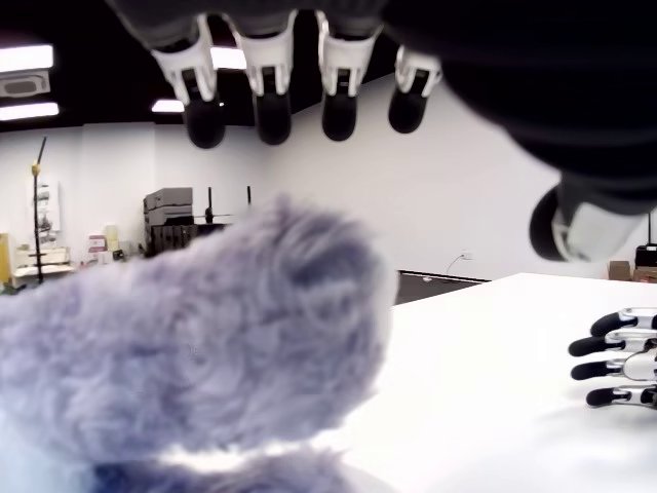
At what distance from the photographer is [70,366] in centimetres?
7.2

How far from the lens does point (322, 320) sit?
7.2 cm

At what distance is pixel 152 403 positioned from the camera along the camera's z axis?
2.91 inches

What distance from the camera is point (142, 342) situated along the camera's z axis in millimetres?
76

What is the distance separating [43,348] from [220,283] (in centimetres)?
4.3

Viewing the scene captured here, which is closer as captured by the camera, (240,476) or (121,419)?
(121,419)

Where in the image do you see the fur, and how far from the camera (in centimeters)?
[206, 350], 7.6 centimeters

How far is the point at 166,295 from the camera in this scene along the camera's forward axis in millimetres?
81

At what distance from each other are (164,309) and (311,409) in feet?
0.112

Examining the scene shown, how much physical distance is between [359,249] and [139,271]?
48 millimetres

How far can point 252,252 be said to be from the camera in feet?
0.263

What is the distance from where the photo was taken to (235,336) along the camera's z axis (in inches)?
2.96

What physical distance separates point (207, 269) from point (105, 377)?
31mm

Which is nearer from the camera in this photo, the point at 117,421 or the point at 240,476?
the point at 117,421

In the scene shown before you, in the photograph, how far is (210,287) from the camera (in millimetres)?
79

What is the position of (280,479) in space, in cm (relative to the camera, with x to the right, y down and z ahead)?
(-1.2, 5.6, 9.5)

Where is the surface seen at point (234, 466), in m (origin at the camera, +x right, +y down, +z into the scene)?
(-0.026, 0.060, 0.106)
